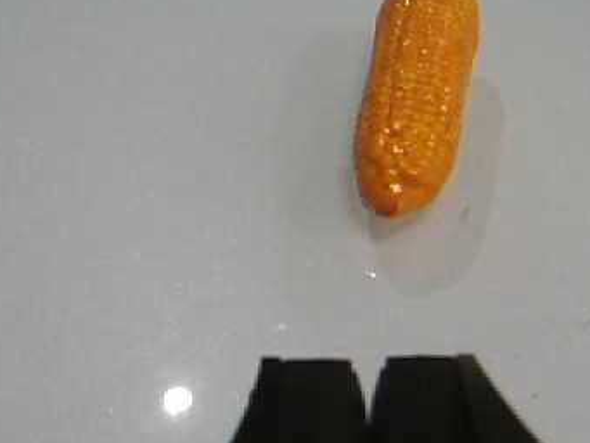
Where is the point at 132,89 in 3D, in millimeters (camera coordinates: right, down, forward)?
(-72, -59, 382)

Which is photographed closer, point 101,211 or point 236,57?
point 101,211

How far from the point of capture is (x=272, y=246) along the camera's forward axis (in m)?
0.309

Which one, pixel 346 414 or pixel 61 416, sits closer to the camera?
pixel 346 414

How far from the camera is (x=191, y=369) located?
0.893 feet

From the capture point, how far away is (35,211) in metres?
0.327

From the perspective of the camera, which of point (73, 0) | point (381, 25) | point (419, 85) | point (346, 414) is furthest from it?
point (73, 0)

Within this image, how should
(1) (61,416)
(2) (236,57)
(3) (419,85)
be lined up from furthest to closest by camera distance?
(2) (236,57) > (3) (419,85) > (1) (61,416)

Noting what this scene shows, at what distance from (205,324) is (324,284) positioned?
4.3cm

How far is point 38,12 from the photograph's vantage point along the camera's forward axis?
43.1 centimetres

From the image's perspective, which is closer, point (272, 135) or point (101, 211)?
point (101, 211)

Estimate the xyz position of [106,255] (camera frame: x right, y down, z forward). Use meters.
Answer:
(-0.067, 0.012, 0.310)

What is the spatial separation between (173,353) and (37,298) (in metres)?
0.054

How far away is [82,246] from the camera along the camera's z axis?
1.027 feet

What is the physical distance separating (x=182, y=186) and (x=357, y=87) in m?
0.095

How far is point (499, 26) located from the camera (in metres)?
0.407

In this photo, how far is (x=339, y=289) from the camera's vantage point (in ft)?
0.959

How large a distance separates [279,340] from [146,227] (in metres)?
0.073

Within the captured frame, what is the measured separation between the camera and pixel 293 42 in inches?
15.94

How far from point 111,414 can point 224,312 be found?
0.048 metres

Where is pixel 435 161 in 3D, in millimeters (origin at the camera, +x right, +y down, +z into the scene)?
(49, -21, 296)

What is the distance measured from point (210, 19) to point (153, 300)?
0.180 meters

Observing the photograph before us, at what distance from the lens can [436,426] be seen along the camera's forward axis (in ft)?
0.320
